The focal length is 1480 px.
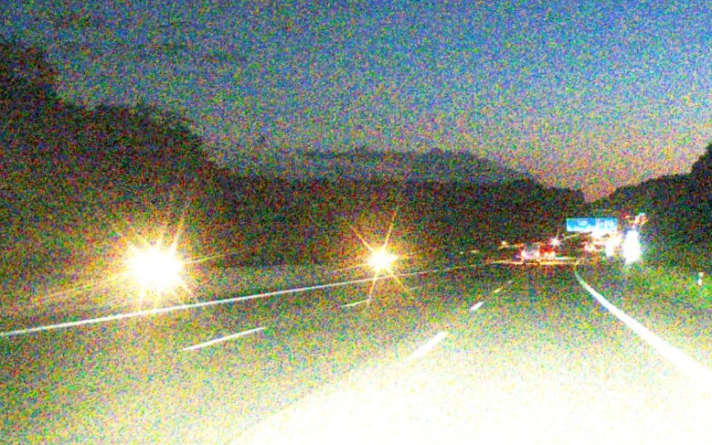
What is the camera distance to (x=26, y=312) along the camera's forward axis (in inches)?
1294

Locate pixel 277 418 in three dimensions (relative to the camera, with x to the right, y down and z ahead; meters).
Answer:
(-0.71, 1.72, 13.80)

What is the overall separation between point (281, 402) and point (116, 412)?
1778 mm

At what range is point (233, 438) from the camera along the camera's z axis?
40.8 feet

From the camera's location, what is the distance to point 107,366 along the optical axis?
1984 cm

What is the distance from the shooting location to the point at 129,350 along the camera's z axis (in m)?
23.0

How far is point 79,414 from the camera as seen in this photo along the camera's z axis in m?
14.2

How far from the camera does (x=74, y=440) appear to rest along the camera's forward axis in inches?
483

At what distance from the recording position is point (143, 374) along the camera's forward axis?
60.4ft

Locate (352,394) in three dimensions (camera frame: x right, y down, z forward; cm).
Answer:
(-3, 177, 1608)

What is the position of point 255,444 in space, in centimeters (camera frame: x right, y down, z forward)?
(-79, 169, 1199)

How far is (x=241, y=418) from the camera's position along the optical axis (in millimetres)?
13686

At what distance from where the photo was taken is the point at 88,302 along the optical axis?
3720cm
